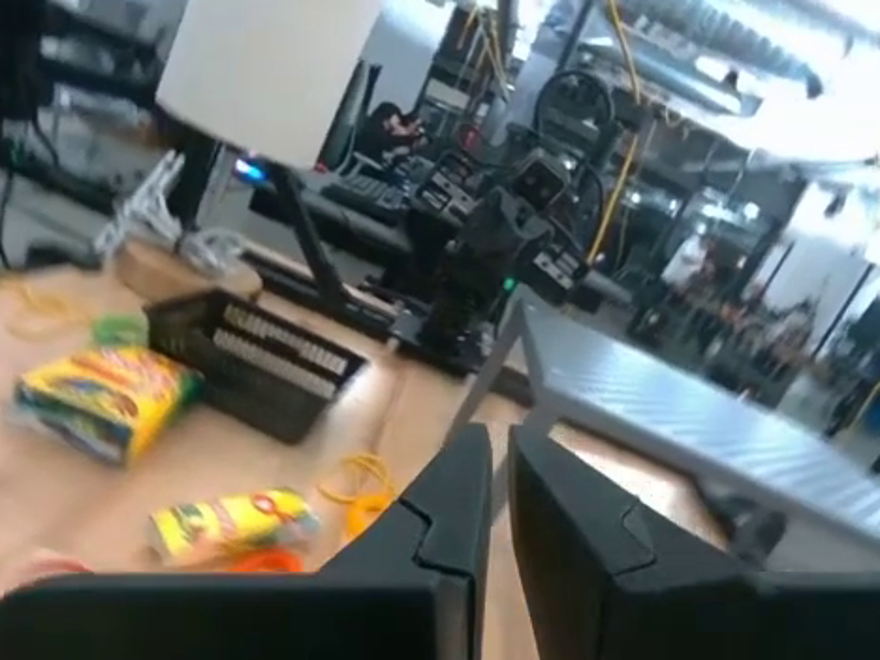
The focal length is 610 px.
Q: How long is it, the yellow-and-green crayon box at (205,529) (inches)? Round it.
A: 4 in.
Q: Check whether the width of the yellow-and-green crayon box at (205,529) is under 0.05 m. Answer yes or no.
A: Yes.
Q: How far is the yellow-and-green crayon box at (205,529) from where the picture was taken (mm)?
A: 306 mm.
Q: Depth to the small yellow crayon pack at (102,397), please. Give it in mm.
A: 362 mm.
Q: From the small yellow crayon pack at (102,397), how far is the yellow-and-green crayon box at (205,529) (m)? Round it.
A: 0.12 m.
